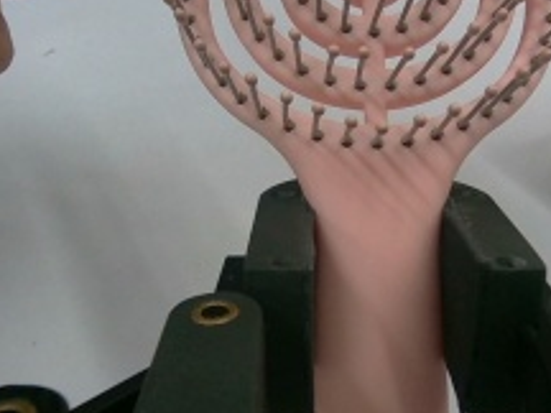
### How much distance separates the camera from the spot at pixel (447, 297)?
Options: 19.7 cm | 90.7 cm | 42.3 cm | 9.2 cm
9.2 cm

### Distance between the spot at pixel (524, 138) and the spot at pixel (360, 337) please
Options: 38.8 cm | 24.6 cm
24.6 cm

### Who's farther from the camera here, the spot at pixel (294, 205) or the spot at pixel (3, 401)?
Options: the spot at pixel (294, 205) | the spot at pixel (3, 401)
the spot at pixel (294, 205)

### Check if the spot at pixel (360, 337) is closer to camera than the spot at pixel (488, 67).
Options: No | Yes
Yes

